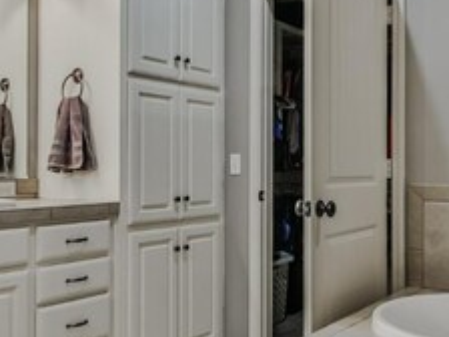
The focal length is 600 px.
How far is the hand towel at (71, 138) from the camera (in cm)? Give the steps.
Edge pixels: (63, 97), (72, 172)
True size ≈ 35.0 cm
Size in pixels = √((72 − 63)² + (172 − 97)²) = 76 px
Depth = focal length × true size / size in pixels = 600 × 35.0 / 76 = 276.3 cm
